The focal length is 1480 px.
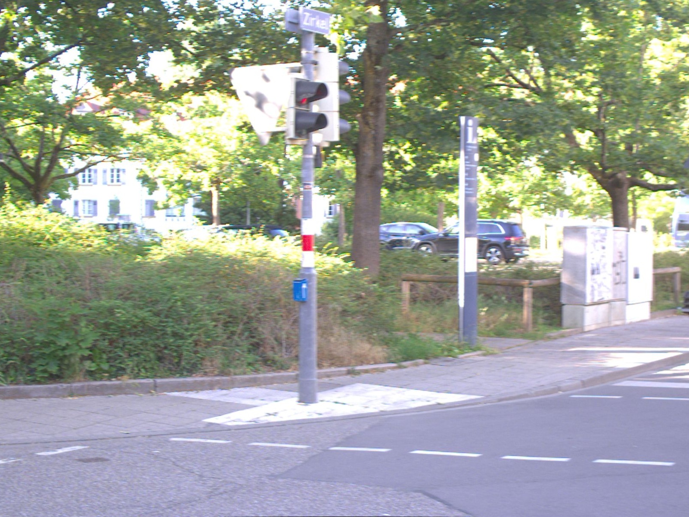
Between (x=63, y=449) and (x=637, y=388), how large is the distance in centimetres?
646

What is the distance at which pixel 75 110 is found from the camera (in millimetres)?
37361

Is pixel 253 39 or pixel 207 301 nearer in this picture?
pixel 207 301

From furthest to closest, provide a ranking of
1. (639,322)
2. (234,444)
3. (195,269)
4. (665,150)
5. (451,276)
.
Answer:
(665,150), (639,322), (451,276), (195,269), (234,444)

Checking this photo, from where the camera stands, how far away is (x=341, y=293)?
53.1ft

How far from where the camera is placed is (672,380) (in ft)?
51.9

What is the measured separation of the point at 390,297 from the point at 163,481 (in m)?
9.08

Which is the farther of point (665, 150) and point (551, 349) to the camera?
point (665, 150)

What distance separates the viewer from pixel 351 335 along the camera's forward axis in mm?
15811

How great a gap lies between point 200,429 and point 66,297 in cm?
306

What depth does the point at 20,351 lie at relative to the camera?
43.9ft

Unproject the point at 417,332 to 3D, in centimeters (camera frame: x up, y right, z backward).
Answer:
(-88, 87, -1754)

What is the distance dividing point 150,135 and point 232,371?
26.6 metres

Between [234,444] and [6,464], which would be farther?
[234,444]

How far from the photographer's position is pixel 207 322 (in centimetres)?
1407

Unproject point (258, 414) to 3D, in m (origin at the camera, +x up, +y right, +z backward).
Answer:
(-1.33, -0.74, -12.68)

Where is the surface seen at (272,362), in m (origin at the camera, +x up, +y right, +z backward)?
(-1.04, -0.72, -14.81)

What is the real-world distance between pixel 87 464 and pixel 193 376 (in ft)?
12.2

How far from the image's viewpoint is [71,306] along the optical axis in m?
13.5

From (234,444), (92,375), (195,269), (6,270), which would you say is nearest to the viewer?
(234,444)

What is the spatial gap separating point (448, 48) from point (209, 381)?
39.0 feet

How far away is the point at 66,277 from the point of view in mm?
14326

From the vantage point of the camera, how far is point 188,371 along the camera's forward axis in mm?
13991
